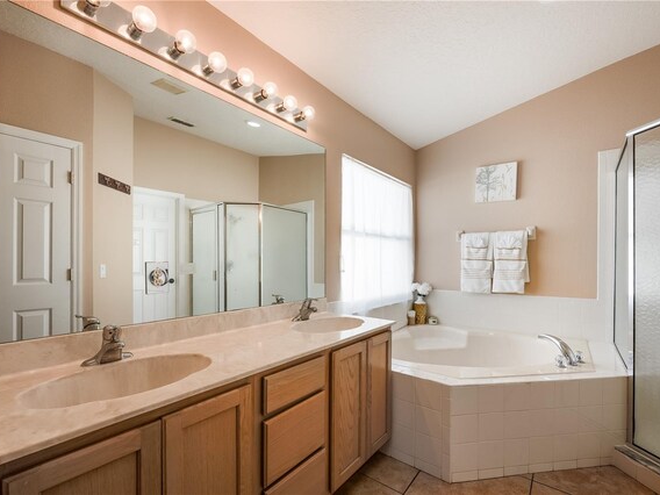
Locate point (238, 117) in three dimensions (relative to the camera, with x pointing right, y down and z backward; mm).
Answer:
(-468, -668, -1729)

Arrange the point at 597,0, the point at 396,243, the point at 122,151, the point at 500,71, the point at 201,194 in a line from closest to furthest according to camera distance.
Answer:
the point at 122,151 < the point at 201,194 < the point at 597,0 < the point at 500,71 < the point at 396,243

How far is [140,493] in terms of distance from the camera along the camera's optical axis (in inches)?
32.2

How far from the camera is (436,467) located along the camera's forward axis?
183cm

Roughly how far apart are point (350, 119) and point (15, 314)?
2.26 m

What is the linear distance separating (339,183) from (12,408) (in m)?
2.01

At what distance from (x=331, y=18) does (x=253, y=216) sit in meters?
1.12

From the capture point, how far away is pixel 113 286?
4.09 ft

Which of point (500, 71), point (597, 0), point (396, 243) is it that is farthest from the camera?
point (396, 243)

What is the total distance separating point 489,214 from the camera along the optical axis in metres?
3.11

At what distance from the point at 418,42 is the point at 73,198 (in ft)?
6.41

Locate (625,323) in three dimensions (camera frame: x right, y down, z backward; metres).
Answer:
(1.98, 0.51, -2.19)

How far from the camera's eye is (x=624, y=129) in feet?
8.33

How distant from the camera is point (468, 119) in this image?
122 inches

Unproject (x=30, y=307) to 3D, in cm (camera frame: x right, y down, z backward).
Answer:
(-92, 18, -105)

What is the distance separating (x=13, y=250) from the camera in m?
1.01

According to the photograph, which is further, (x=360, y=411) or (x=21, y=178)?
(x=360, y=411)

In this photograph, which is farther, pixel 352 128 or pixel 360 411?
pixel 352 128

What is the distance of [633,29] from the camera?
220 cm

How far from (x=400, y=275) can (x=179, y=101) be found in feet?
7.77

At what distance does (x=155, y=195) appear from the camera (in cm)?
138

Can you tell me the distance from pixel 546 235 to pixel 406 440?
2.09 metres
